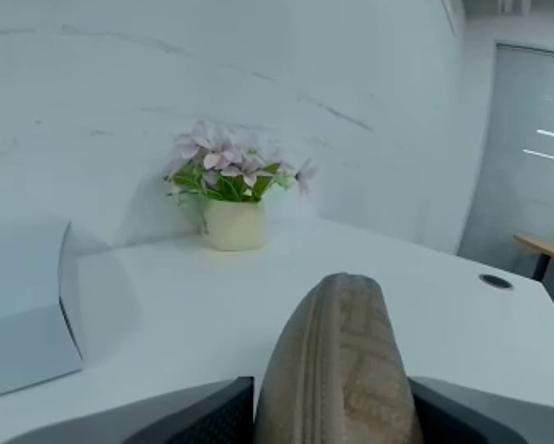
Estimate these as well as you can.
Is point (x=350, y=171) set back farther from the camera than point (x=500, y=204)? No.
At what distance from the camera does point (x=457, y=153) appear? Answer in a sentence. Point (x=457, y=153) sits about 171.4 centimeters away.
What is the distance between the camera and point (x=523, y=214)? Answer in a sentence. The depth is 140.4 centimeters.
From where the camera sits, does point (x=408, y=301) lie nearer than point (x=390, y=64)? Yes.
